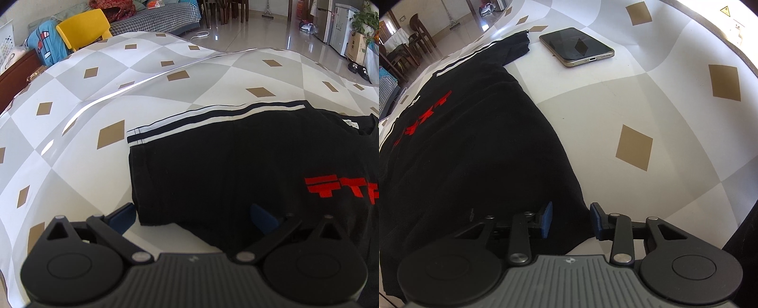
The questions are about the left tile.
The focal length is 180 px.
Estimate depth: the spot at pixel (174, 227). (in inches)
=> It's 6 inches away.
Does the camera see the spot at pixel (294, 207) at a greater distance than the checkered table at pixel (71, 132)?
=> no
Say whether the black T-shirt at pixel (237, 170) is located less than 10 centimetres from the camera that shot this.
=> no
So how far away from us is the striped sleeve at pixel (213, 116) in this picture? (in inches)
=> It's 9 inches away.
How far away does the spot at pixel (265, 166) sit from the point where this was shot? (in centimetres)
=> It's roughly 16 centimetres from the lens.
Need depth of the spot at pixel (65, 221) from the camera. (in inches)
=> About 3 inches.
